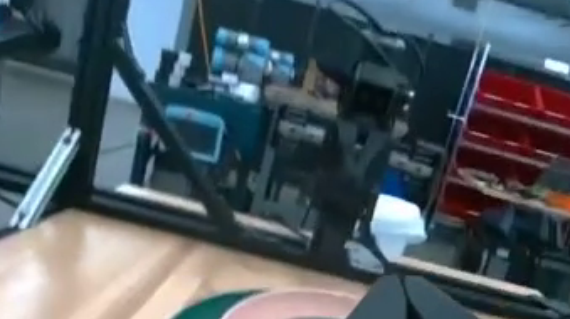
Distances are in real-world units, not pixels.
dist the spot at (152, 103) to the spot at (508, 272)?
8.4 feet
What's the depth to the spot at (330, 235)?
2.4 feet
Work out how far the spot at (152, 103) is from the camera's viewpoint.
2.4 feet
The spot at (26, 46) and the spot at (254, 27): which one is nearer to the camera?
The spot at (26, 46)
